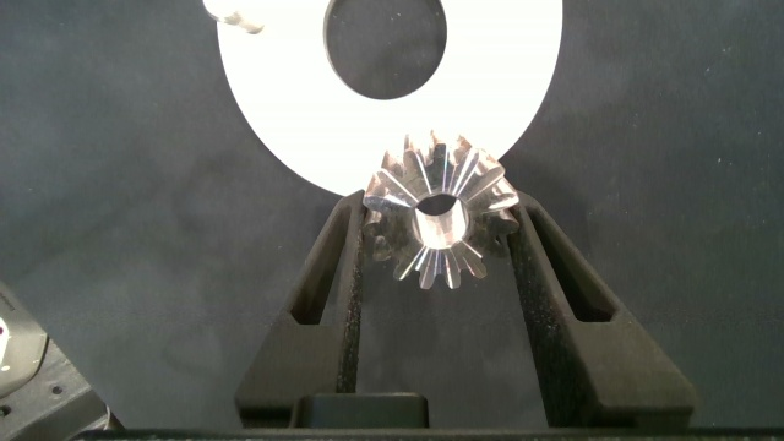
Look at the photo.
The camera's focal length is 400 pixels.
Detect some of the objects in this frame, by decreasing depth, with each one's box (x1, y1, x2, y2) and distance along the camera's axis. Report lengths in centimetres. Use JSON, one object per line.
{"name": "white ring disc", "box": [218, 0, 562, 195], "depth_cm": 15.9}
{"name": "black plastic part", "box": [235, 192, 697, 429], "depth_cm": 6.8}
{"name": "black plastic part", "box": [292, 393, 429, 429], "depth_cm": 6.0}

